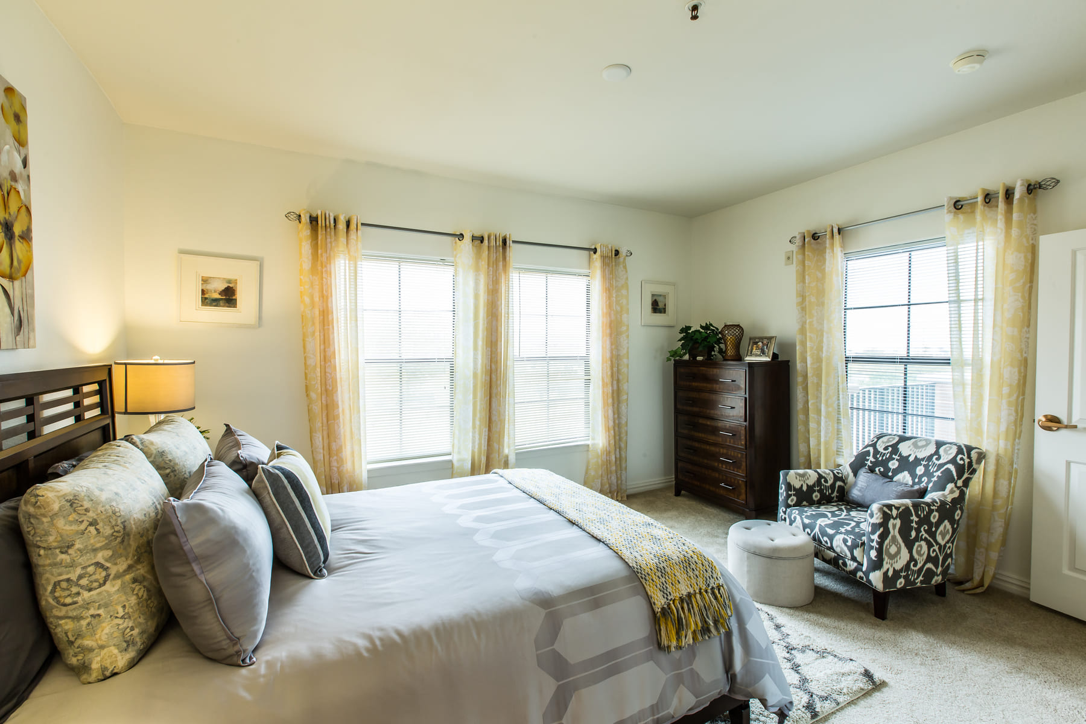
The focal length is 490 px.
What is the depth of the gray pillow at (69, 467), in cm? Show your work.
Endpoints: (47, 470), (91, 454)
Real size ≈ 14.6 cm
Apparent size = √((91 - 47)² + (470 - 454)²) = 47 px
Depth = focal length × real size / apparent size = 490 × 14.6 / 47 = 152.2 cm
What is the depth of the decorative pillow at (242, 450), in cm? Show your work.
Endpoints: (224, 425), (268, 458)
Real size ≈ 21.6 cm
Apparent size = √((268 - 224)² + (458 - 425)²) = 55 px
Depth = focal length × real size / apparent size = 490 × 21.6 / 55 = 192.4 cm
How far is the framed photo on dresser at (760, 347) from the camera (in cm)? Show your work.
Endpoints: (744, 360), (775, 336)
Real size ≈ 33.2 cm
Apparent size = √((775 - 744)² + (360 - 336)²) = 39 px
Depth = focal length × real size / apparent size = 490 × 33.2 / 39 = 417.1 cm
